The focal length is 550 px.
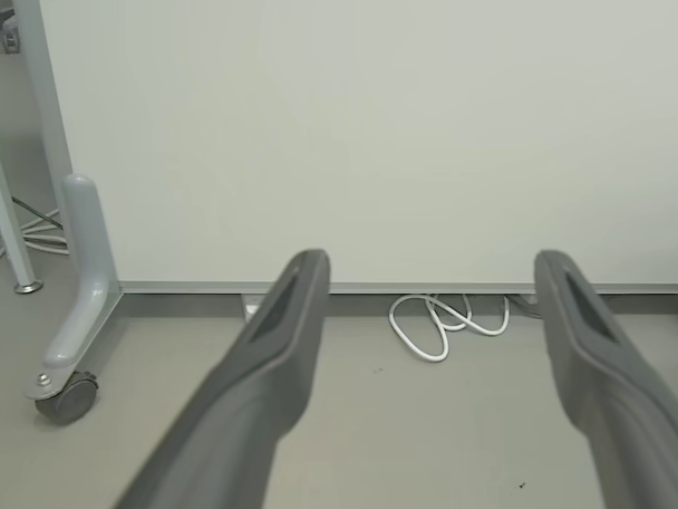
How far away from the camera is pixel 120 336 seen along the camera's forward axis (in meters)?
0.858

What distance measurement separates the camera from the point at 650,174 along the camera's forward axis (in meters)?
0.710

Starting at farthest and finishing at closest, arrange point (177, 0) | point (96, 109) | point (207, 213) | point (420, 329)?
point (420, 329), point (207, 213), point (96, 109), point (177, 0)

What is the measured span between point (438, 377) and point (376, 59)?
438 mm

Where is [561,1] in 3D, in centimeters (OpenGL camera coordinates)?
(26.2, 30.2, -59.6)

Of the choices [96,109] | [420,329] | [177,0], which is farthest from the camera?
[420,329]

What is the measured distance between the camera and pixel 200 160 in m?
0.734

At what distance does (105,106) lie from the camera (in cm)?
70.2

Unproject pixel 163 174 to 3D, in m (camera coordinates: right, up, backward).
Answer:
(-0.219, 0.103, -0.747)

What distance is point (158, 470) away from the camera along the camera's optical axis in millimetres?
71

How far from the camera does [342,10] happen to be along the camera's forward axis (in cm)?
62.2

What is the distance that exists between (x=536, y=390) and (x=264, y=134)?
50.4 centimetres

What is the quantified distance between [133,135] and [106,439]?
36.3 centimetres

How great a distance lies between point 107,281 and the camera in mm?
820

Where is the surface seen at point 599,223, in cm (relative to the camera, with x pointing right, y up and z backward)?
(38.7, 4.5, -75.7)

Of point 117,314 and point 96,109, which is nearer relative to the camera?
point 96,109

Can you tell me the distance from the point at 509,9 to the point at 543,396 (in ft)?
1.680

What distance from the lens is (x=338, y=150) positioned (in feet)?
2.348

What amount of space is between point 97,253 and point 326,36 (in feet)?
1.401

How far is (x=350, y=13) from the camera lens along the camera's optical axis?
62.4 centimetres

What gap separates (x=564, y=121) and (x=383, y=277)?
1.132 ft

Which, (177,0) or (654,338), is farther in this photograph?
(654,338)
